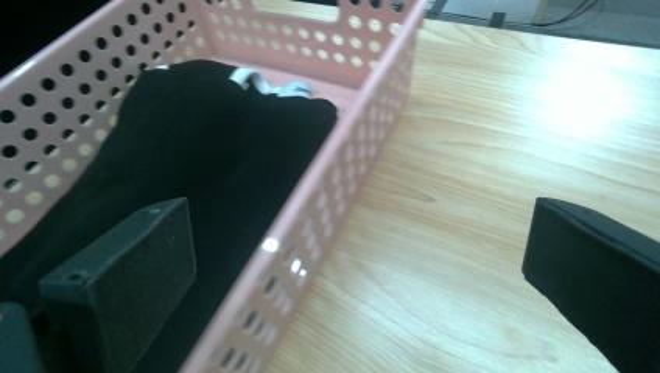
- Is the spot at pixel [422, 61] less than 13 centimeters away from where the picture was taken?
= No
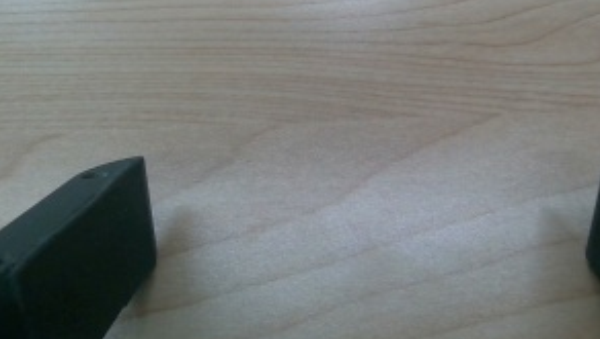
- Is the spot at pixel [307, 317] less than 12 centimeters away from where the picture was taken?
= Yes
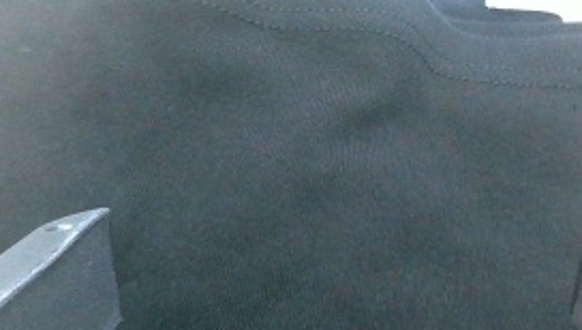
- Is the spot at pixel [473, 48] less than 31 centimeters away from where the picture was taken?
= Yes
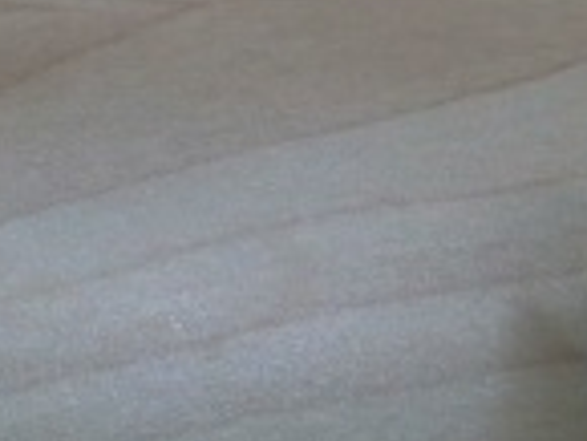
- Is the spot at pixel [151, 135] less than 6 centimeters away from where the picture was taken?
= No
